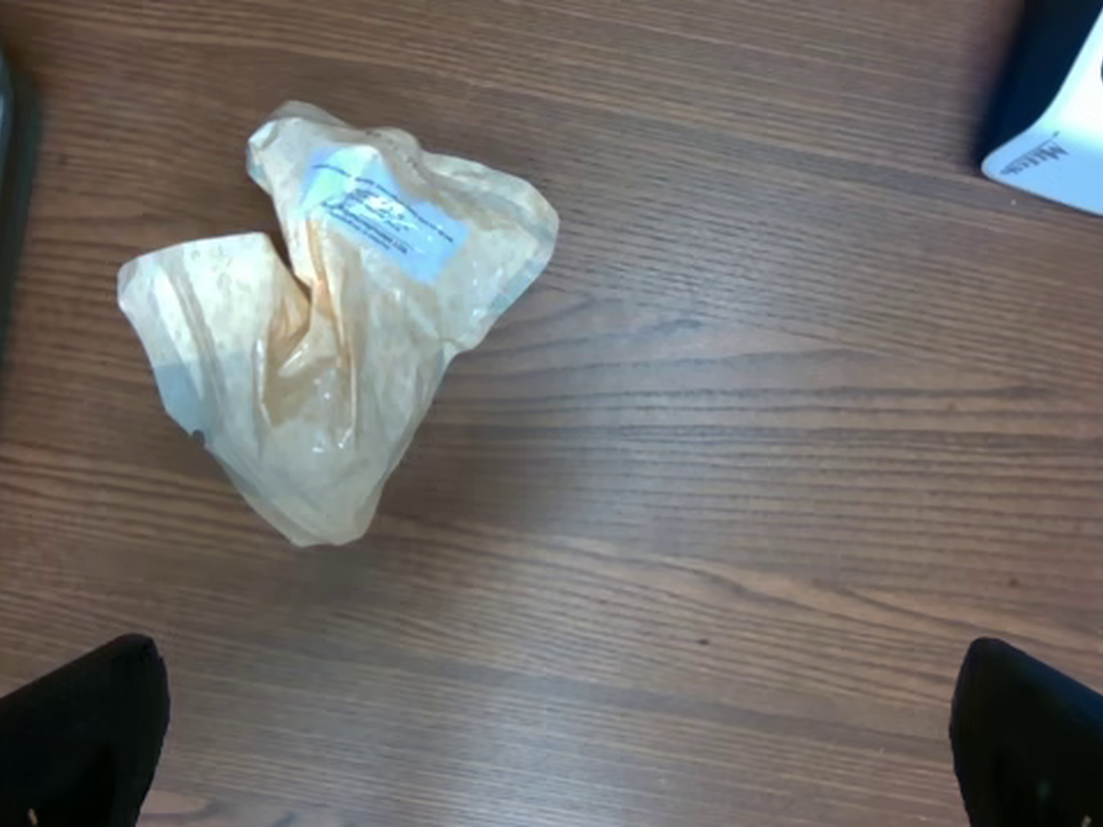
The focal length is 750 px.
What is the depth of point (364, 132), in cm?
32.4
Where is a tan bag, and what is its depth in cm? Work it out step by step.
Location: (299, 357)
Endpoints: (210, 448), (417, 145)
Apparent size = sqrt((417 - 210)^2 + (448 - 145)^2) = 367 px
Actual size: about 15.9 cm
Depth = focal length * actual size / apparent size = 750 * 15.9 / 367 = 32.5 cm
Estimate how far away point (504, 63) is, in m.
0.36
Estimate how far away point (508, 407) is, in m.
0.37
